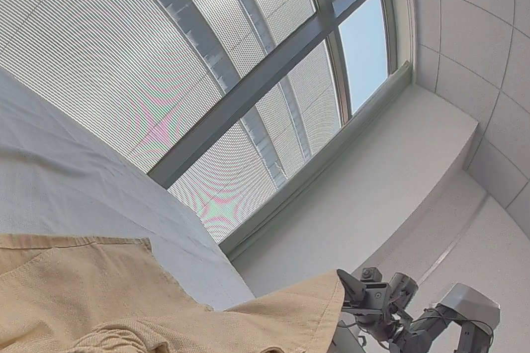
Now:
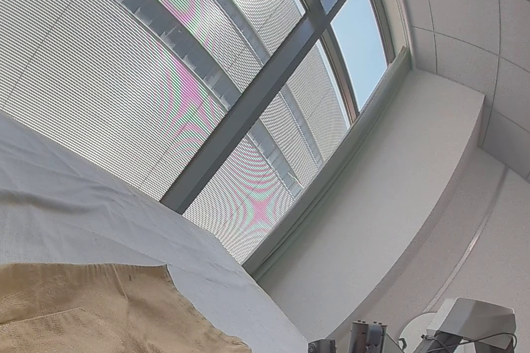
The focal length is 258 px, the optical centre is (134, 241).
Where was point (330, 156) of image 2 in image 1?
[318, 152]
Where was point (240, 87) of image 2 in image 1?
[240, 72]
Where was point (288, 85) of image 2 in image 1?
[288, 77]
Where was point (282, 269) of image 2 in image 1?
[255, 253]
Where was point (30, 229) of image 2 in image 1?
[36, 186]
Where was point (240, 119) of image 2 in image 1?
[236, 103]
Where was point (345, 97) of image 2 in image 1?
[340, 98]
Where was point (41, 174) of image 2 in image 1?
[42, 136]
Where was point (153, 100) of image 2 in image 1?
[153, 74]
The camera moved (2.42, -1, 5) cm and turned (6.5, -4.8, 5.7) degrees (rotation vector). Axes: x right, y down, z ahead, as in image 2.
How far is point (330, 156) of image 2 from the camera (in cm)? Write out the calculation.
Match in image 1: (318, 152)
Lens distortion: too large to triangulate
Depth: about 177.2 cm
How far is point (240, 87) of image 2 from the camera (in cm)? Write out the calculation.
Match in image 1: (240, 72)
Lens distortion: too large to triangulate
Depth: about 131.3 cm
